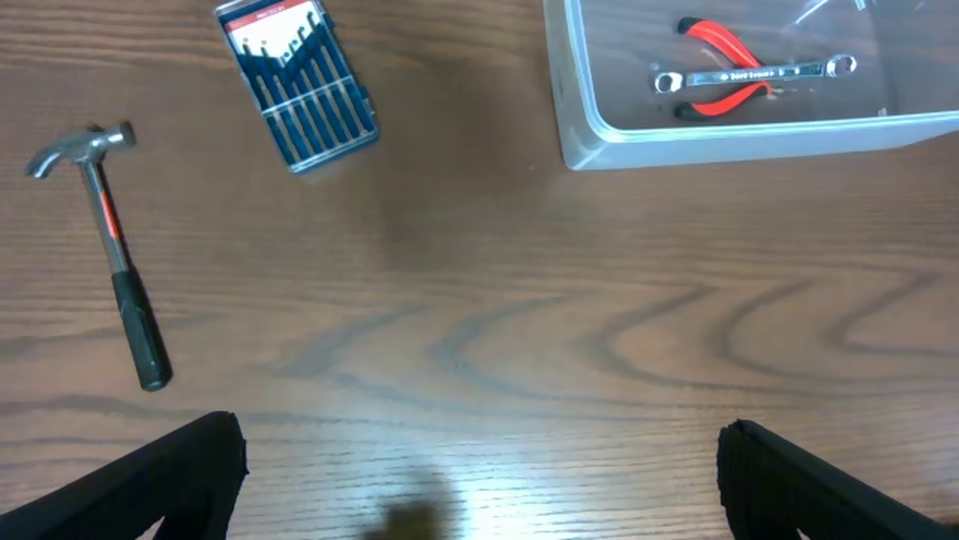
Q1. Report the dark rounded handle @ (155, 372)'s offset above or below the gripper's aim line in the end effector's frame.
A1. 12.8 centimeters down

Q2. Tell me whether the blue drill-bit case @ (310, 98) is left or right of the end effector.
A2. left

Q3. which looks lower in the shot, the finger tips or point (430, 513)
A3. point (430, 513)

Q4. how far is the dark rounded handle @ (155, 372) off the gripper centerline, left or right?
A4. 21.5 centimeters left

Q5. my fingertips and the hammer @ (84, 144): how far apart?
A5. about 38.0 centimeters

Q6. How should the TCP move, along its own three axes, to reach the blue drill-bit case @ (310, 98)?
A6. 12.3 centimeters left, then 3.0 centimeters up, then 29.3 centimeters forward

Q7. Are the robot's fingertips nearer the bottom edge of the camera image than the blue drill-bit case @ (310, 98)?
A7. yes

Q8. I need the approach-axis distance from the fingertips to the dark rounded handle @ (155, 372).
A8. about 18.4 centimeters

